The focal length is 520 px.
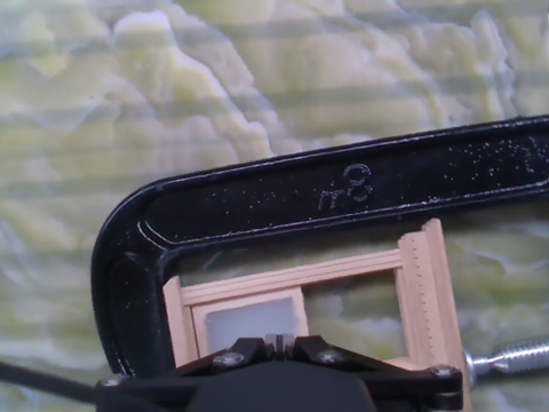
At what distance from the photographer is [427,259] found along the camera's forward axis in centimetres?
26.6

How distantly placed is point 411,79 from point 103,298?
0.678 ft

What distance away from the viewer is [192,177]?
0.929ft

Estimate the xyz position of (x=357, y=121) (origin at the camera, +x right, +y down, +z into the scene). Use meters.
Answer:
(0.047, -0.047, 0.289)

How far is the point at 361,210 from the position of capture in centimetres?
27.7

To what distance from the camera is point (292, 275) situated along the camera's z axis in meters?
0.272

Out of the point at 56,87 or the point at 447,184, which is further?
the point at 56,87

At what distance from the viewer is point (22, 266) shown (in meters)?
0.300

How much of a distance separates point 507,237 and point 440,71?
0.327 ft

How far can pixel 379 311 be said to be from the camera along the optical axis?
29.0 cm

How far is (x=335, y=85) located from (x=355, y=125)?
2.5 cm

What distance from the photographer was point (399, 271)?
0.278 m

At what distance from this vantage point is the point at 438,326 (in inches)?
10.49

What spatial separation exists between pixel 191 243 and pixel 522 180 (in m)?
0.179

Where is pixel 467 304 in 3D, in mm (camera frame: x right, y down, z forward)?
(108, 55, 287)

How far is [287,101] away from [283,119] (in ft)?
0.035

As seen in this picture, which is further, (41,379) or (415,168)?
(41,379)

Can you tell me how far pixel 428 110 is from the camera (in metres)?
0.287

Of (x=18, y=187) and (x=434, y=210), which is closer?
(x=434, y=210)

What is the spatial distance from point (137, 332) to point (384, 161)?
161 millimetres

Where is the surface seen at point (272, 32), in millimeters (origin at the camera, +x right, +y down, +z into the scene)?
(-1, -98, 291)
